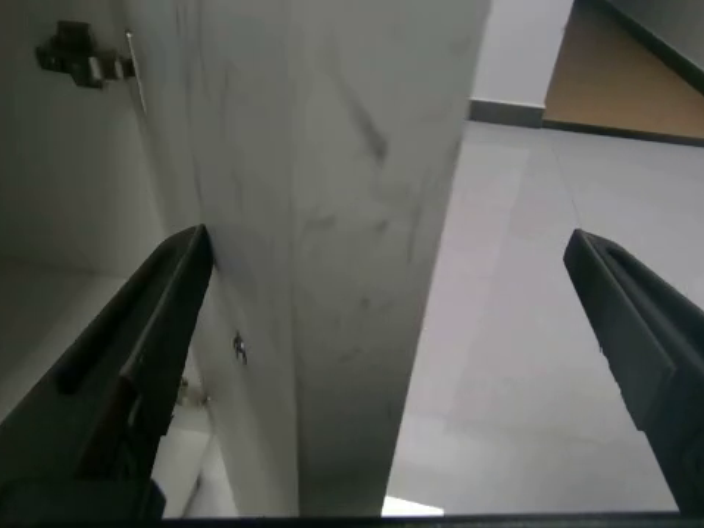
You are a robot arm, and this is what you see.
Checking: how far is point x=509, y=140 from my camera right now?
roughly 1.65 m

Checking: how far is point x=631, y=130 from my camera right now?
roughly 1.69 m

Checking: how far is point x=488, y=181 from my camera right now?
roughly 1.41 m

